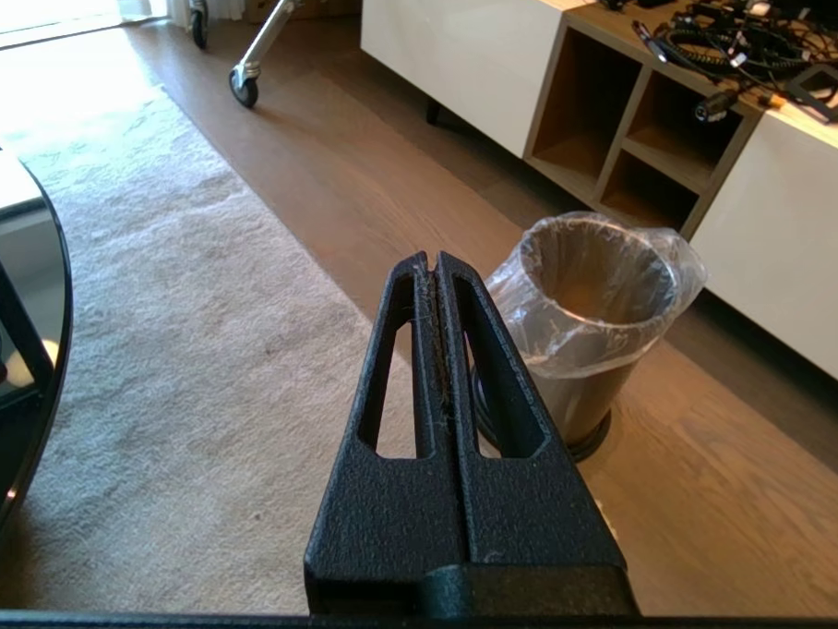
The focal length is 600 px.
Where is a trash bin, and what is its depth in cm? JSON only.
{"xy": [594, 284], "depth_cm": 84.5}
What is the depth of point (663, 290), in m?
0.760
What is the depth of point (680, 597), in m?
0.789
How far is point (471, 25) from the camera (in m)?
1.258
